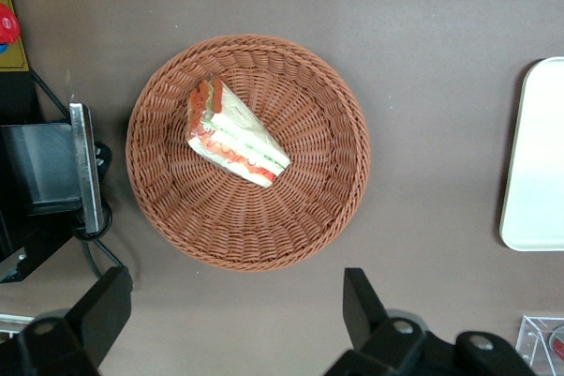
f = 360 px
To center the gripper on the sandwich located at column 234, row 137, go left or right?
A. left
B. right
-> A
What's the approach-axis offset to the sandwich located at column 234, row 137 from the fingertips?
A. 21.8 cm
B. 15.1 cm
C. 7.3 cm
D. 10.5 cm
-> A
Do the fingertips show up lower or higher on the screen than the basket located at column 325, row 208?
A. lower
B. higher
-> A
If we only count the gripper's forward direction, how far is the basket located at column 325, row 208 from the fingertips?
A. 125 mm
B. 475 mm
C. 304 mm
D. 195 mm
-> C
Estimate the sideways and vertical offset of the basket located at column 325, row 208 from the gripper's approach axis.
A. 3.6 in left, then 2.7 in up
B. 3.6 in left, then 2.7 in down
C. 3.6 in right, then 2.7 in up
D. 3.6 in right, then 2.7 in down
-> D
